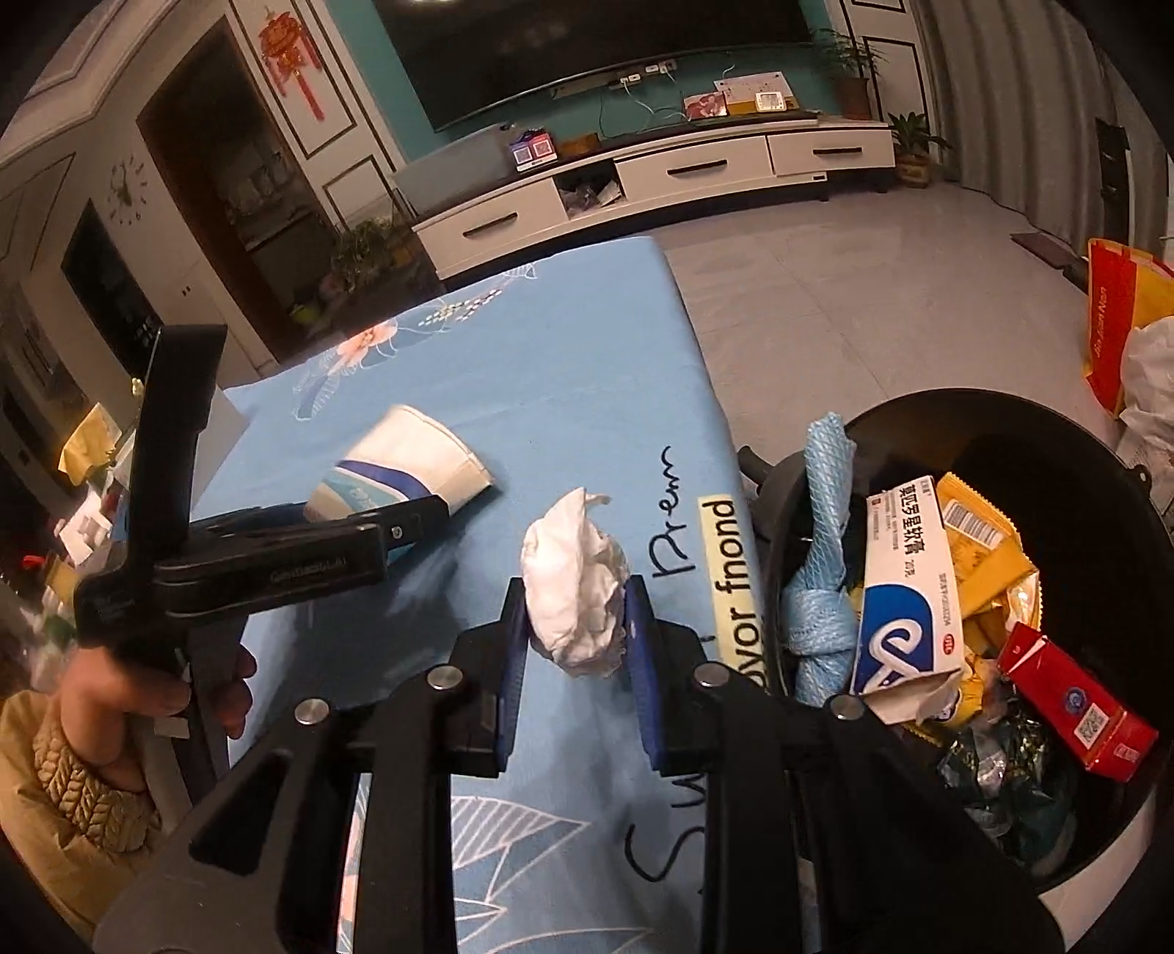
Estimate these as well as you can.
The real-world width of the crumpled white tissue is close to 27 mm.
The object referred to as the crumpled white tissue is roughly 47 mm long.
The camera is separated from the toothpaste box by 135 mm.
